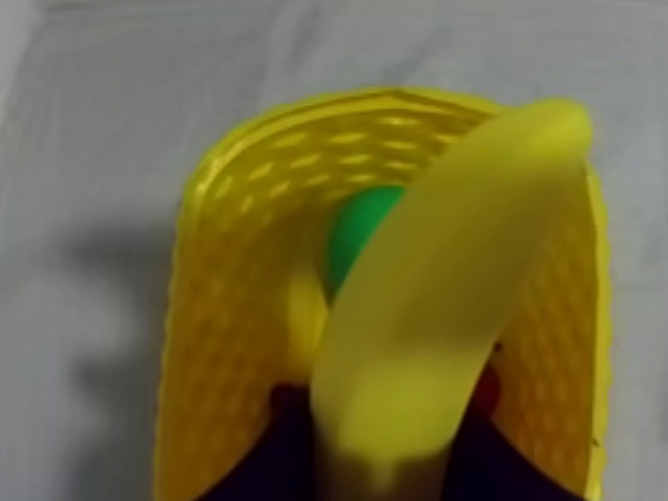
> How far is the yellow basket located at (225,308) from where the picture was taken?
Roughly 0.294 m.
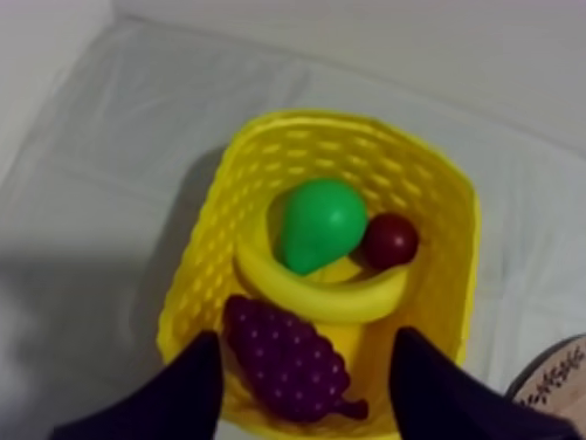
> How far is the small red fruit located at (390,240) from where the picture was taken?
Roughly 0.379 m.
